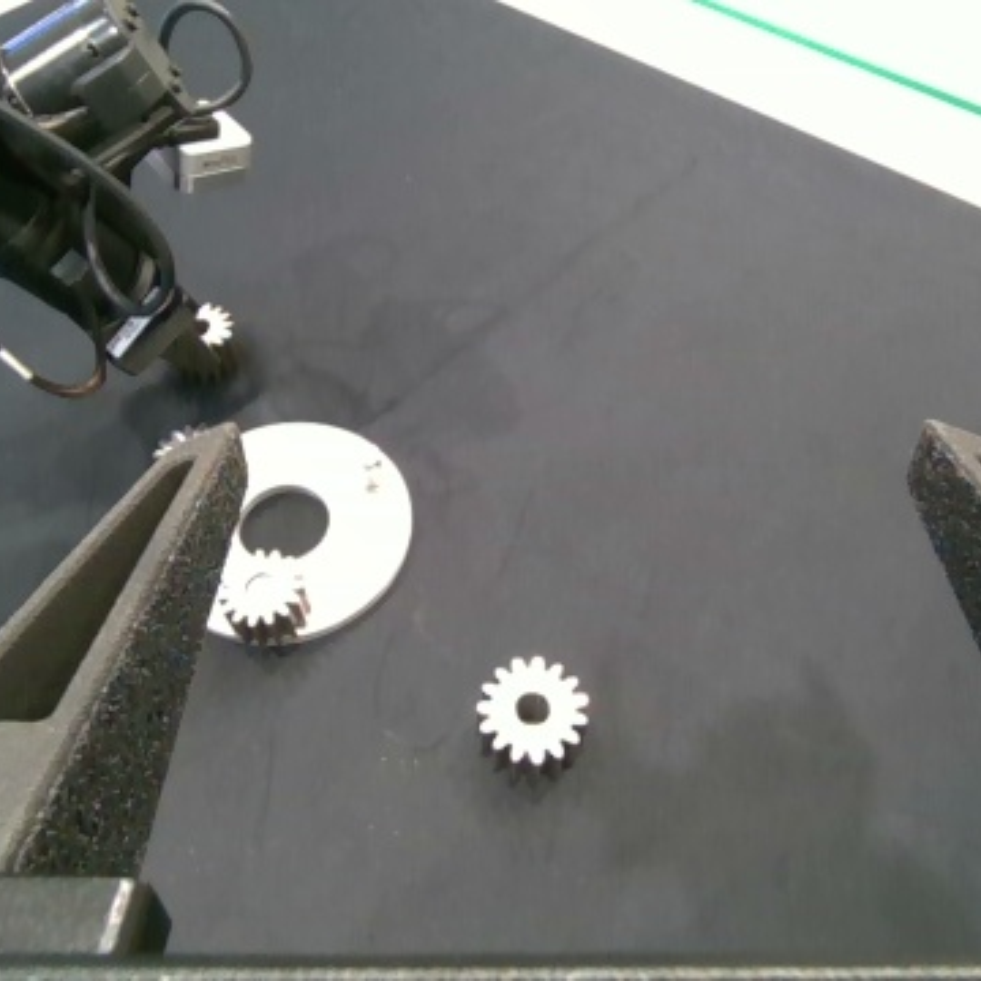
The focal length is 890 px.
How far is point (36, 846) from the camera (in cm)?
6.9
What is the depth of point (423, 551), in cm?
48.3
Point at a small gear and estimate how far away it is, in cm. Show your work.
Location: (530, 709)
Endpoints: (516, 768), (547, 664)
Size in pixels = √((547 − 516)² + (768 − 664)²) = 109 px
Actual size ≈ 4.9 cm
Distance = focal length × actual size ÷ size in pixels = 890 × 4.9 ÷ 109 = 40.0 cm
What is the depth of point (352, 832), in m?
0.402
